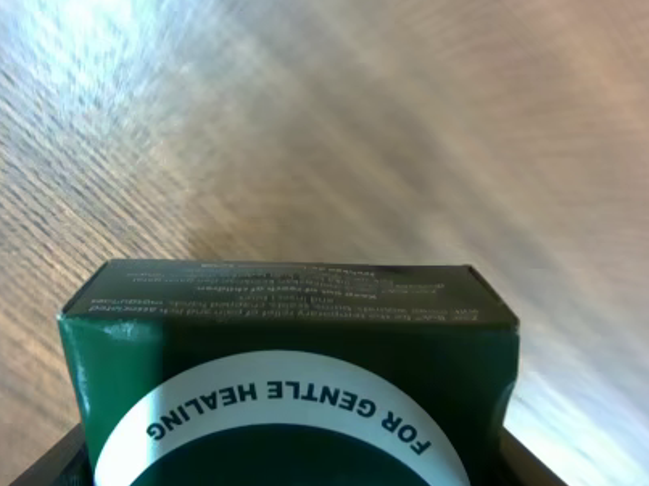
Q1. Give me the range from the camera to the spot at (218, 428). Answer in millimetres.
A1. Maybe 72 millimetres.

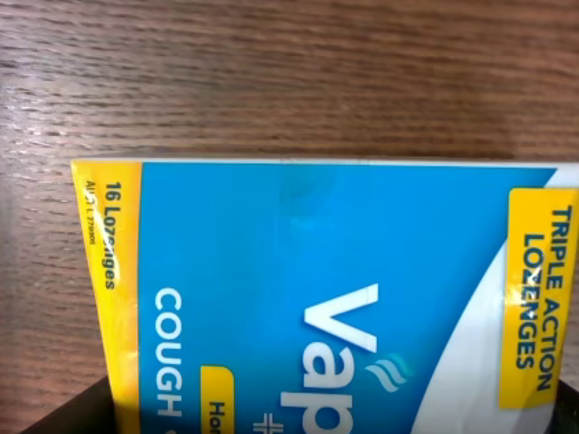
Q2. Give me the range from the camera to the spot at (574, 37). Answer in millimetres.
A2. Maybe 85 millimetres.

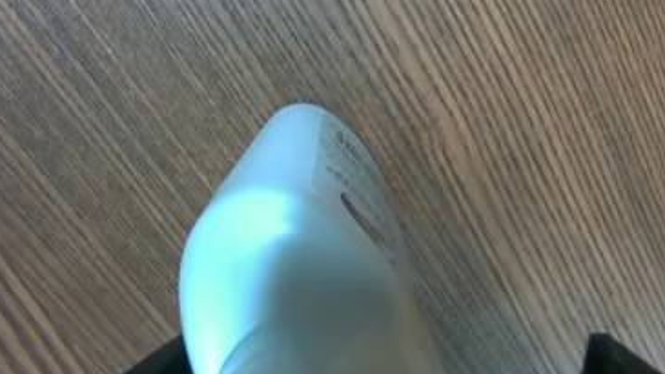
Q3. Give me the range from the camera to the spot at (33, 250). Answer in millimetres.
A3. Maybe 183 millimetres.

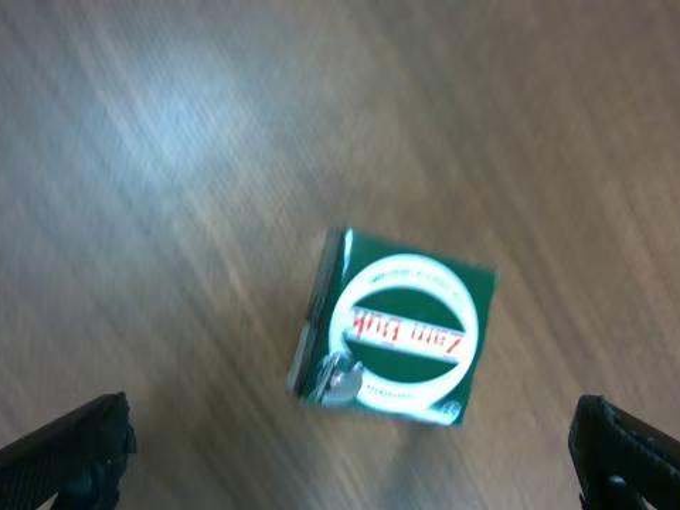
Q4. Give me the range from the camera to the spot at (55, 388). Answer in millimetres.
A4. Maybe 163 millimetres.

